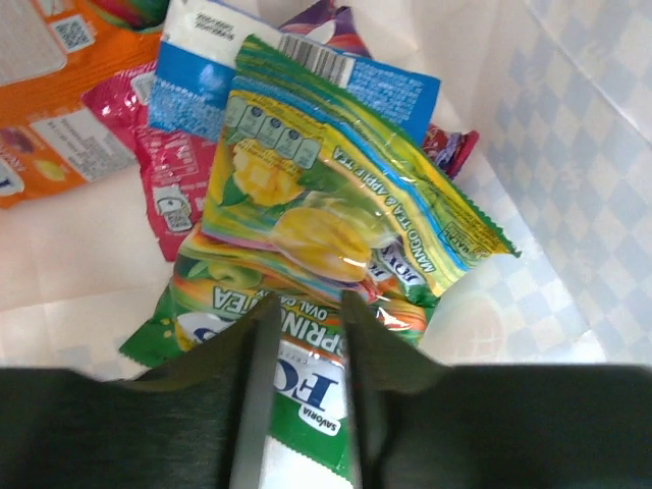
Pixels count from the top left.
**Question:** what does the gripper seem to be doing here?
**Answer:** picking packets from a pile

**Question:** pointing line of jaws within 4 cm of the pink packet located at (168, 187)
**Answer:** no

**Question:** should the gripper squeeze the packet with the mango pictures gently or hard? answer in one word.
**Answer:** gently

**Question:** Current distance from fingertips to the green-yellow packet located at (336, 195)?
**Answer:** The separation between the fingertips and the green-yellow packet located at (336, 195) measures 4.9 cm.

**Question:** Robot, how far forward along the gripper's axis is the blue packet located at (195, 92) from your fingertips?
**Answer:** The approach depth from the fingertips to the blue packet located at (195, 92) is about 8.1 cm.

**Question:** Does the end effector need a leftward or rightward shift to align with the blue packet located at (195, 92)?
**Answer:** To bring the tool in line with the blue packet located at (195, 92), nudge it left.

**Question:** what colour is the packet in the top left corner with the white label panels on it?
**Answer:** orange

